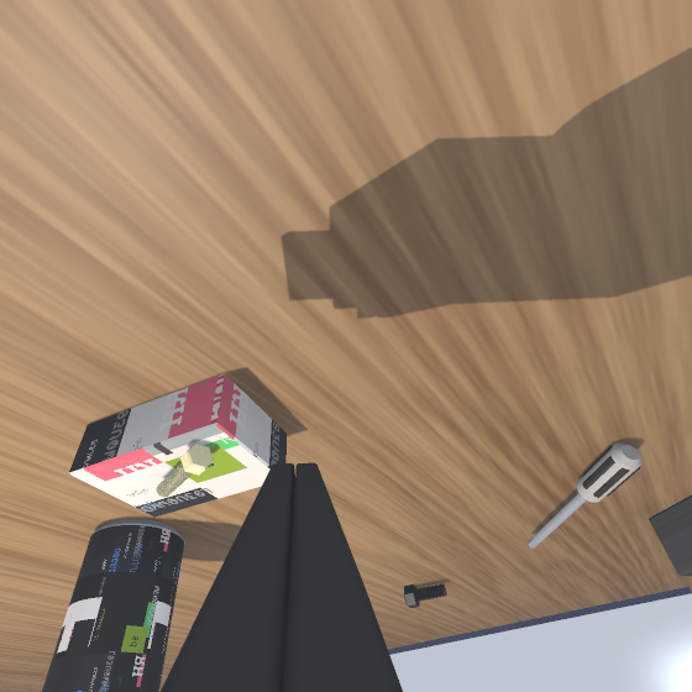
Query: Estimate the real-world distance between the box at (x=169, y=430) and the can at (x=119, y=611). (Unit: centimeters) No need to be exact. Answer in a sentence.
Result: That's roughly 13 cm.
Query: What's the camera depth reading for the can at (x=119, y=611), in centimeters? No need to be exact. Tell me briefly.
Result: 23 cm, roughly.
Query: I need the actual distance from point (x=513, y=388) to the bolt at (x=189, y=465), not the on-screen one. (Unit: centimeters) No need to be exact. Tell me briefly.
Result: Looks like 13 cm.
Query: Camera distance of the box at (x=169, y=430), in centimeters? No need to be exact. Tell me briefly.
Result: Close to 17 cm.
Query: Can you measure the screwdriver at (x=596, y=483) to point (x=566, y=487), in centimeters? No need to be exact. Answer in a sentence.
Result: The distance is about 3 cm.
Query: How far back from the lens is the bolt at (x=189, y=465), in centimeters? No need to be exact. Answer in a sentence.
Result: The bolt at (x=189, y=465) sits about 16 cm away.
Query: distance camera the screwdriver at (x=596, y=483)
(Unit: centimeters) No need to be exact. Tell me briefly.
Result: 24 cm.
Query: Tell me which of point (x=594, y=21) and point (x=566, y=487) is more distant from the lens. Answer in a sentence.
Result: Point (x=566, y=487) lies farther out.
